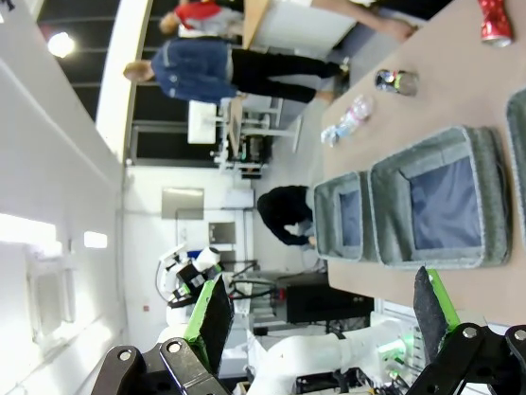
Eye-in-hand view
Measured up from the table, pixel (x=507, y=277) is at 0.0 centimetres.
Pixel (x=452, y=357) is 40.0 centimetres above the table.
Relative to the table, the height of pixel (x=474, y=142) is 7.0 centimetres.
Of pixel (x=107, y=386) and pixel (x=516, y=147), pixel (x=107, y=386) is higher.
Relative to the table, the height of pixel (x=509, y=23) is 0.0 centimetres.
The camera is 46.8 centimetres above the table.
